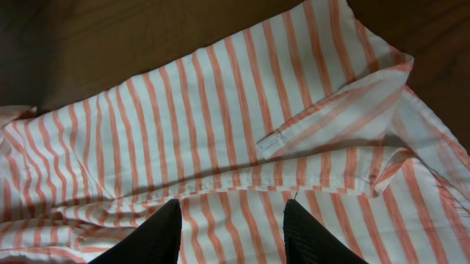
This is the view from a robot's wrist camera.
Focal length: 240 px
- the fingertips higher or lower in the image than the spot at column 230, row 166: Lower
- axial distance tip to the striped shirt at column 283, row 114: 16 centimetres
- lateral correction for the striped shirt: Right
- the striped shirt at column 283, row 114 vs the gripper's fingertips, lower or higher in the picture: Higher
